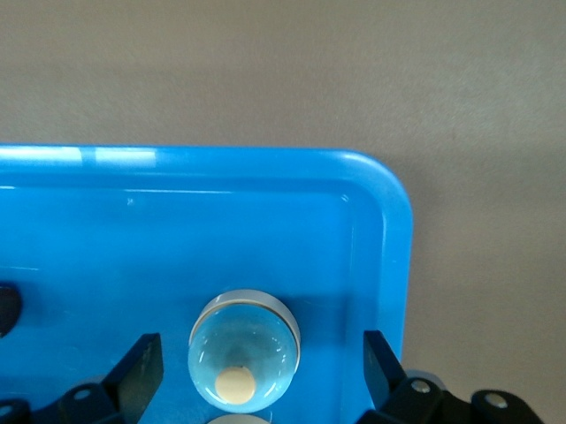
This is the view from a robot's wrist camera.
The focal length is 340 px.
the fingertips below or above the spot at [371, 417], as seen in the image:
Above.
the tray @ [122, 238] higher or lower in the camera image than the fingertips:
Higher.
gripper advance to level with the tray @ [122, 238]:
39mm.
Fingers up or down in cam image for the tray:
Up.
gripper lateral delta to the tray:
Left by 83mm.
